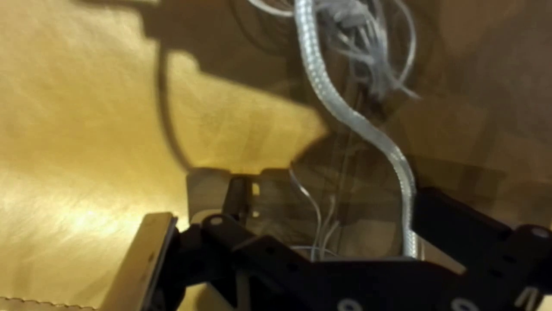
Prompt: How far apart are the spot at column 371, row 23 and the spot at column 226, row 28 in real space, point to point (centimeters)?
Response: 5.6

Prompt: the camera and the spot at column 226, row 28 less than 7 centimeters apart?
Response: no

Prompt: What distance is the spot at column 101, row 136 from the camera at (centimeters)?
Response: 14.1

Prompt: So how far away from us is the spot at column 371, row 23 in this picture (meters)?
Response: 0.120

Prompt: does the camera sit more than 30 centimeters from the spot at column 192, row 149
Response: no

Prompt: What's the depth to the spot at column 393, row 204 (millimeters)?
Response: 144

